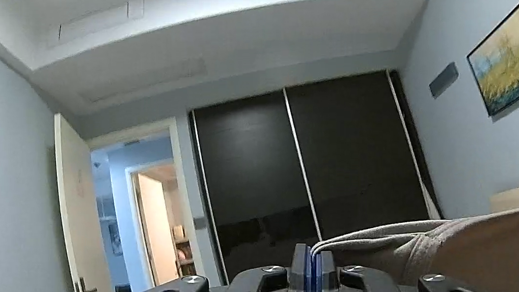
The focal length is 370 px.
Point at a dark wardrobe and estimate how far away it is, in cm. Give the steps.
Position in the image: (308, 163)
Edge pixels: (204, 196), (417, 143)
Size in pixels = sqrt((417 - 204)^2 + (196 - 143)^2) = 219 px
Physical size ≈ 178.7 cm
Distance from the camera = focal length * physical size / size in pixels = 370 * 178.7 / 219 = 301.9 cm
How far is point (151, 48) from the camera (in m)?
2.226
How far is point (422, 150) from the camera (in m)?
3.013
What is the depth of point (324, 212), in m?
2.794
